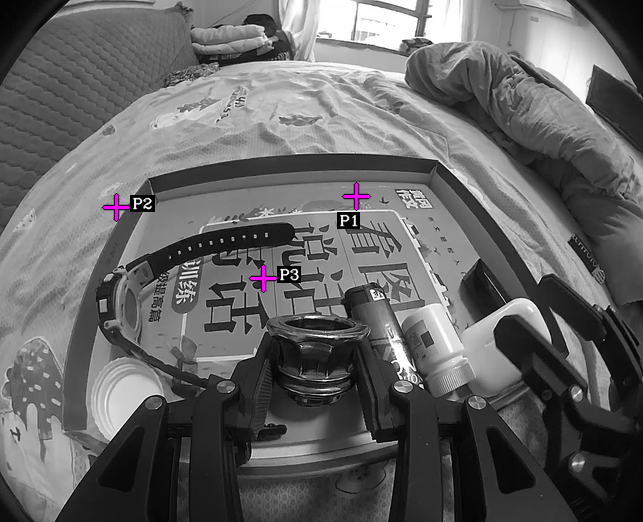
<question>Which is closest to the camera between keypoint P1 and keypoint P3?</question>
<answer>Keypoint P3</answer>
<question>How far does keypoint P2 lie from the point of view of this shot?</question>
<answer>19.9 centimetres</answer>
